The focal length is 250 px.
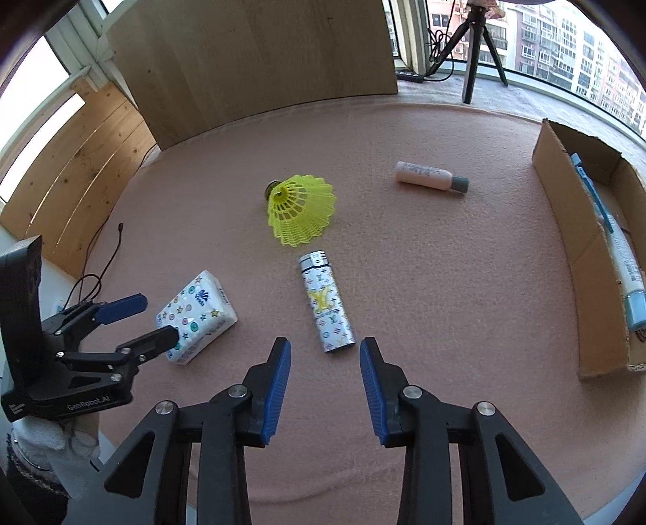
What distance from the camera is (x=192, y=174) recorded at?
0.34m

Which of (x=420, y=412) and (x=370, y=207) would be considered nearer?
(x=420, y=412)

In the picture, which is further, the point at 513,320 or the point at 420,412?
the point at 513,320

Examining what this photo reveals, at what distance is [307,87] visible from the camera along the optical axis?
32.6cm

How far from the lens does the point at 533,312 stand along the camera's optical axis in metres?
0.14

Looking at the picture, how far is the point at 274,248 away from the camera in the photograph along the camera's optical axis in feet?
0.75

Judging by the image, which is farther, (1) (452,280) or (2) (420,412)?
(1) (452,280)

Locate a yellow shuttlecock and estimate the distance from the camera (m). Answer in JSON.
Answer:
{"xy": [299, 208], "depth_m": 0.222}

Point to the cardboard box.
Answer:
(565, 226)

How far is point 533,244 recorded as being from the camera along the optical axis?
0.16 metres

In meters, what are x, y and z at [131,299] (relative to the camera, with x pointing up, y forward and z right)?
(-0.018, 0.187, -0.186)

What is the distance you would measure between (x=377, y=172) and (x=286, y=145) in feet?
0.46

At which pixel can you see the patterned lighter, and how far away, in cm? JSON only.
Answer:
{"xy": [326, 301], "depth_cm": 18.2}

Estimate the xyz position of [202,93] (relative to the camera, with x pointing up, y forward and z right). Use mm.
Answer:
(365, 341, -239)

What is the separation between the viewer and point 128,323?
246mm

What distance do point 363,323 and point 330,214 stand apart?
3.99 inches

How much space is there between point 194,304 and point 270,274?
7.3cm

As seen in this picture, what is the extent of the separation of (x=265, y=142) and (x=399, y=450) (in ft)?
1.29

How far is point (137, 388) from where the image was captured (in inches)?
8.06

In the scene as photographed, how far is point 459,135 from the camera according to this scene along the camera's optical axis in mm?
236

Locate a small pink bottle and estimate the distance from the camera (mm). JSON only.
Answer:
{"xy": [430, 177], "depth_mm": 201}
